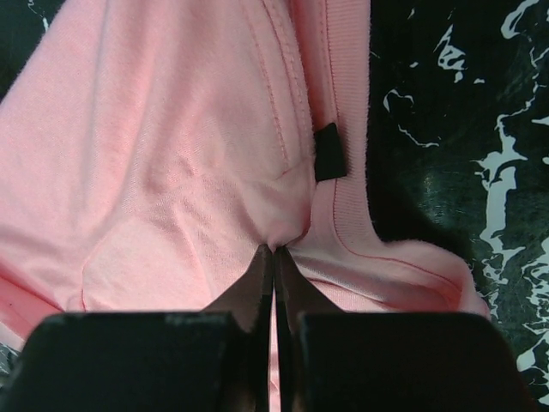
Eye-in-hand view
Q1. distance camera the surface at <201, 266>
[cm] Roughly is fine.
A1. 16 centimeters

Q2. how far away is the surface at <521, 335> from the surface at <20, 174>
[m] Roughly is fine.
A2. 0.25 meters

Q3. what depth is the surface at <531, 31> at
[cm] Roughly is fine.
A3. 8 centimeters

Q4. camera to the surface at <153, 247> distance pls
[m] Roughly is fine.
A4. 0.17 meters

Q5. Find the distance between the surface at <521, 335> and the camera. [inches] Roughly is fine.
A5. 5 inches

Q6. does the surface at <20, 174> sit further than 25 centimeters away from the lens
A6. no

